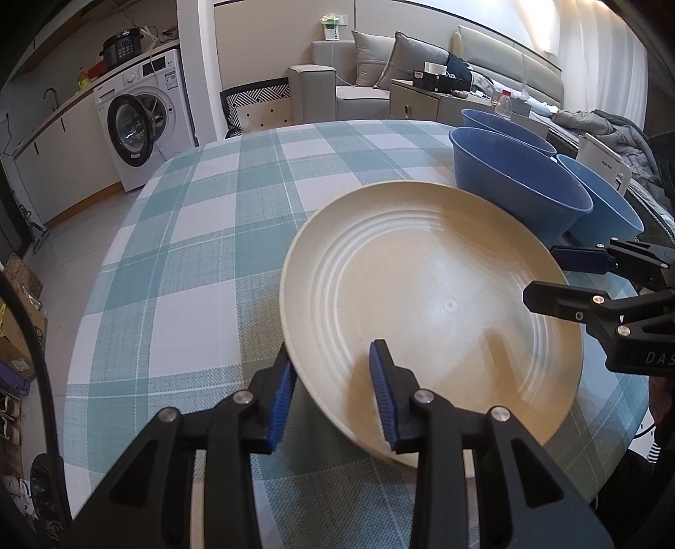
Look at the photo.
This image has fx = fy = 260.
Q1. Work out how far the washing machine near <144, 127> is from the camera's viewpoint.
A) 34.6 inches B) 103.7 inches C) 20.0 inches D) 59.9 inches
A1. A) 34.6 inches

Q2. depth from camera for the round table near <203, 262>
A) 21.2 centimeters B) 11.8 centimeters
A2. A) 21.2 centimeters

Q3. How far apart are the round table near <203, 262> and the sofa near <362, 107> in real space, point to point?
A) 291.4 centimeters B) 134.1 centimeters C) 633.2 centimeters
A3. B) 134.1 centimeters

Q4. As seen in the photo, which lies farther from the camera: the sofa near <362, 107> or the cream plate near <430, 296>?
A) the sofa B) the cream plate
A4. A) the sofa

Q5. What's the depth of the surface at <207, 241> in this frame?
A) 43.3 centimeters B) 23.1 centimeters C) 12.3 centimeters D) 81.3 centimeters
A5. B) 23.1 centimeters

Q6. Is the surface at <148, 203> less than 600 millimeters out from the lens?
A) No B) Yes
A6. B) Yes

